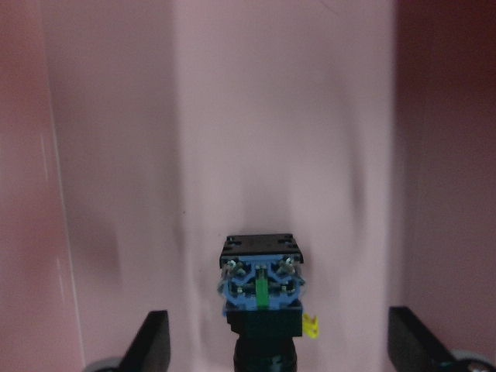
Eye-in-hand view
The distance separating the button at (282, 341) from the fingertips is 0.4in.
